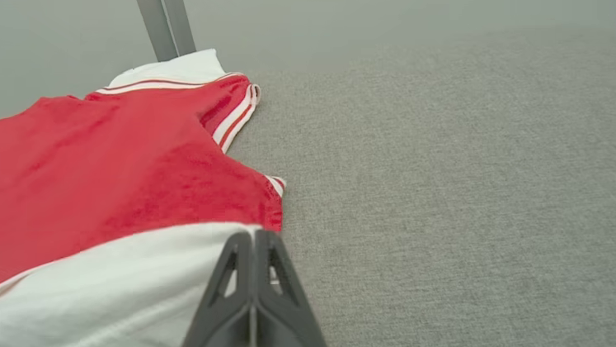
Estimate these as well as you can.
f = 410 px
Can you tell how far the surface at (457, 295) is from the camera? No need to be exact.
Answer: 8 inches
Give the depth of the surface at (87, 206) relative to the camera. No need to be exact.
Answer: 10 inches
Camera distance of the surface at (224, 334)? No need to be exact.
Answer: 3 inches
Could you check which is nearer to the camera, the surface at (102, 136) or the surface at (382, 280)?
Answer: the surface at (382, 280)
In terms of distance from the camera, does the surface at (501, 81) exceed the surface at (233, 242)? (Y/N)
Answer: Y
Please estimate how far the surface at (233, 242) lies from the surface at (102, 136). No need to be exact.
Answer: 12 inches
